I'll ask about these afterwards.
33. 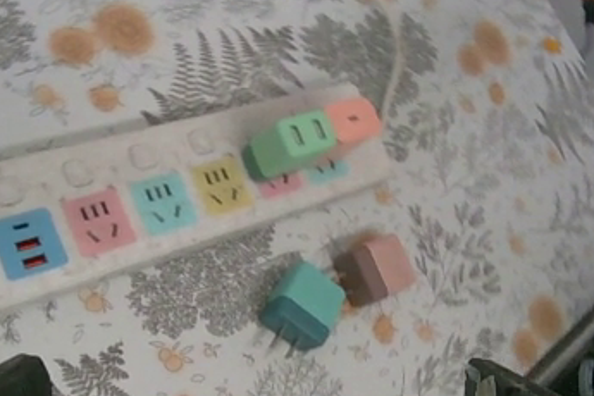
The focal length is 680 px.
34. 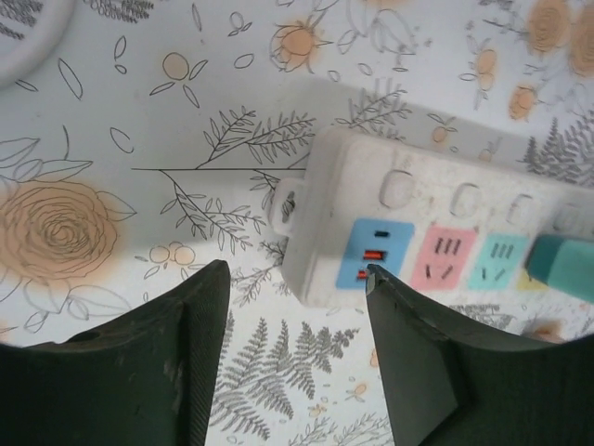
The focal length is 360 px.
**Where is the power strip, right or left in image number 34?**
Right

